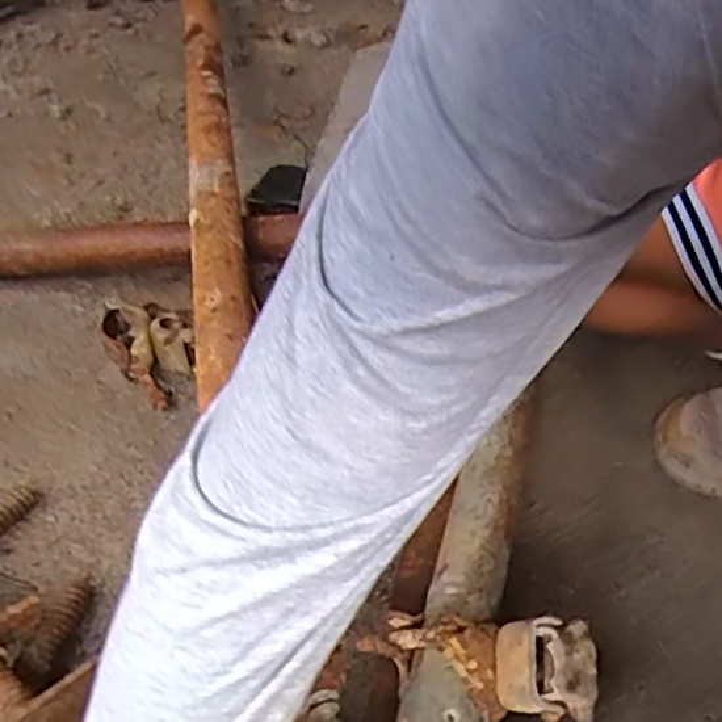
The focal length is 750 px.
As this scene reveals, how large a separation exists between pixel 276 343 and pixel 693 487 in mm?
573

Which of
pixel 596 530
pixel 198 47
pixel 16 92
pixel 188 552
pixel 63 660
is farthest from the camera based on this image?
pixel 16 92

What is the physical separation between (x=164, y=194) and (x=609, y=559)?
0.702 meters

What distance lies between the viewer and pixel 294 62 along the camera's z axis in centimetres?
129.1

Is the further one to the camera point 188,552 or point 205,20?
point 205,20

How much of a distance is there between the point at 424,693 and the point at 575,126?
353 millimetres

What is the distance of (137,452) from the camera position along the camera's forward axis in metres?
0.700

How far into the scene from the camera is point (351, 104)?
0.914 meters

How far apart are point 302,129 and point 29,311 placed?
488mm

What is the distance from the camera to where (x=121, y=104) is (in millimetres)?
1140

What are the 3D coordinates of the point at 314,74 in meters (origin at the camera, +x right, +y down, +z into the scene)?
(-0.078, -0.479, 1.245)

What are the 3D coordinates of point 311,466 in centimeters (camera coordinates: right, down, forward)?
(-1.6, 3.5, 24.8)

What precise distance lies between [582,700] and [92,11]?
1426 millimetres

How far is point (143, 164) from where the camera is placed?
3.401ft

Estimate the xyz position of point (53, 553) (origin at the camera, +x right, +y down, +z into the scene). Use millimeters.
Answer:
(-257, 160, 622)

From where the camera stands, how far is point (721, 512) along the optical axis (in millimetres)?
687

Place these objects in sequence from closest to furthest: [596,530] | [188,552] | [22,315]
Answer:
1. [188,552]
2. [596,530]
3. [22,315]

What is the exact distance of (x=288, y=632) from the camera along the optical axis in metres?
0.276

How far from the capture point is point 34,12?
1317 mm

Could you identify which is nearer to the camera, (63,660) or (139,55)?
(63,660)

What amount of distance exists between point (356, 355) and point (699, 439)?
1.843 ft

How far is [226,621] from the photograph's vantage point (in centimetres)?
26.6

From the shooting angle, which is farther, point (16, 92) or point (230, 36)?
point (230, 36)
